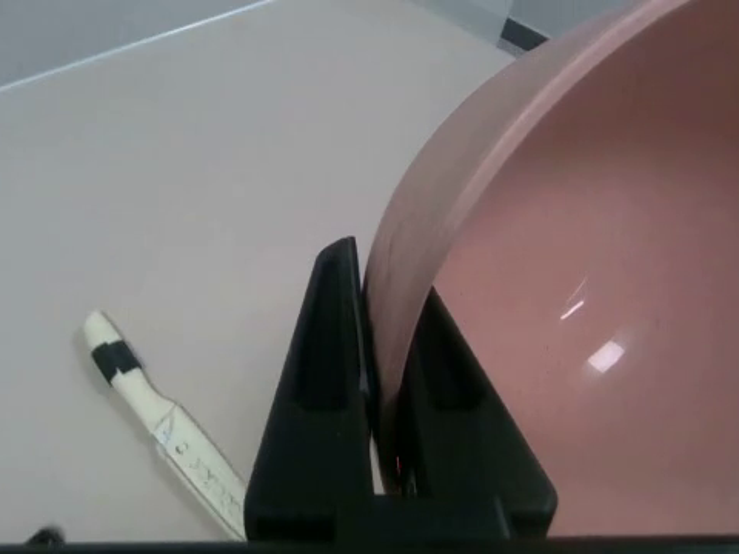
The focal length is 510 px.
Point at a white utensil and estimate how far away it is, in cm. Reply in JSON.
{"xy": [153, 413], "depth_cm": 31.0}
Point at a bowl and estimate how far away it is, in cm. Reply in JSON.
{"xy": [639, 262], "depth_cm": 14.7}
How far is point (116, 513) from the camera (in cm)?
28.3
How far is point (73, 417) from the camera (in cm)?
31.3
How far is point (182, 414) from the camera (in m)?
0.315
